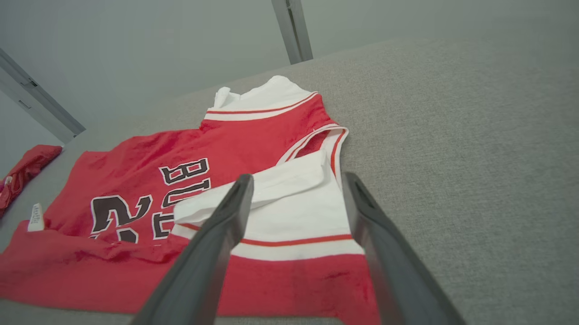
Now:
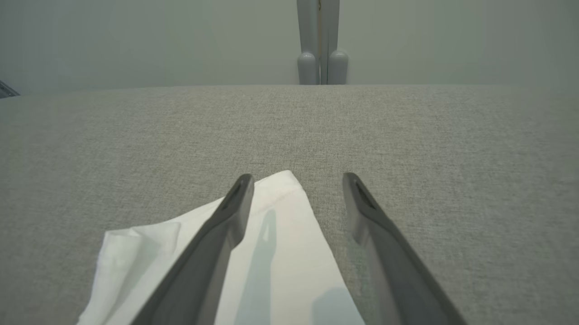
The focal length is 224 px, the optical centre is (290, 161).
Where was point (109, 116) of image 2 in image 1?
[197, 91]
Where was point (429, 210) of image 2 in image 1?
[333, 69]
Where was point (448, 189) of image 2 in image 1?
[342, 63]
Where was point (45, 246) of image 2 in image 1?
[185, 118]
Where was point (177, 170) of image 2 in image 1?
[235, 90]
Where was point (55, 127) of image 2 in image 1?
[172, 100]
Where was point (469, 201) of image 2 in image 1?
[349, 64]
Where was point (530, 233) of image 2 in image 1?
[371, 63]
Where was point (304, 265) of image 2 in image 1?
[286, 90]
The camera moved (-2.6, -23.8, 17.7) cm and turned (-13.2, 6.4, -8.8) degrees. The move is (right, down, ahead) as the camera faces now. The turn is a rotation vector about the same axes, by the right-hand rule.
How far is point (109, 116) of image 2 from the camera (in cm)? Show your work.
Match in image 1: (197, 91)
Lens distortion: small
With the camera's turn undone = (197, 91) rotated by (13.2, -6.4, 8.8) degrees = (171, 4)
Disparity in y = 4 - 116 = -112 px
Pixels from centre = 4 - 161 = -157 px
Depth = (focal length · move down - pixels from centre · move ahead) / disparity = (224 · (-23.8) - (-157) · 17.7) / (-112) = (-5331.2 - (-2778.9)) / (-112) = -2552.3 / (-112) = 22.8 cm
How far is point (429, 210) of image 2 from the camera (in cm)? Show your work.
Match in image 1: (333, 69)
Lens distortion: small
With the camera's turn undone = (333, 69) rotated by (13.2, -6.4, 8.8) degrees = (331, 11)
Disparity in y = 11 - 210 = -199 px
Pixels from centre = 11 - 161 = -150 px
Depth = (focal length · move down - pixels from centre · move ahead) / disparity = (224 · (-23.8) - (-150) · 17.7) / (-199) = (-5331.2 - (-2655)) / (-199) = -2676.2 / (-199) = 13.4 cm
